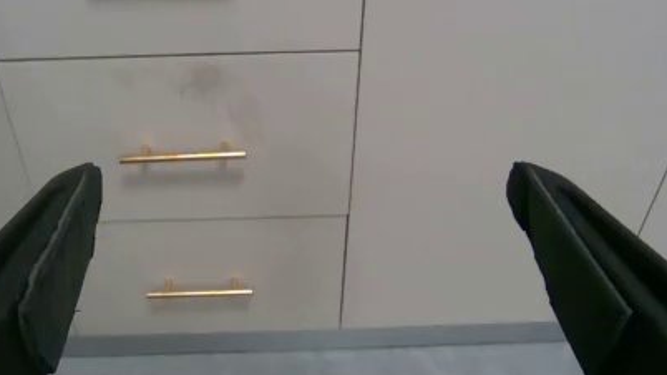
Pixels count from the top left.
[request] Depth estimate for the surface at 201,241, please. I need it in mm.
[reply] Around 726 mm.
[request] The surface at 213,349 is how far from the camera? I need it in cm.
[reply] Around 88 cm.
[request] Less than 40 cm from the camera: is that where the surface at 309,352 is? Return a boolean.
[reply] False
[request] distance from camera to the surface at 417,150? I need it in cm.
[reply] Around 69 cm.
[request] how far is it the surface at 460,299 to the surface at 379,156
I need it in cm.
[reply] Around 31 cm.
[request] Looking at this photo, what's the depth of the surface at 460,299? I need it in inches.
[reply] Around 34 in.
